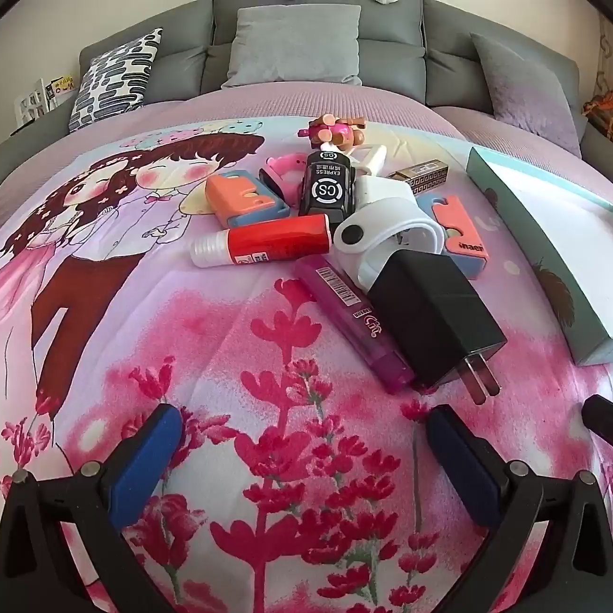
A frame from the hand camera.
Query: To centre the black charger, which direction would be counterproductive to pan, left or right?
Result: Left.
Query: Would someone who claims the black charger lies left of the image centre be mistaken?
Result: Yes.
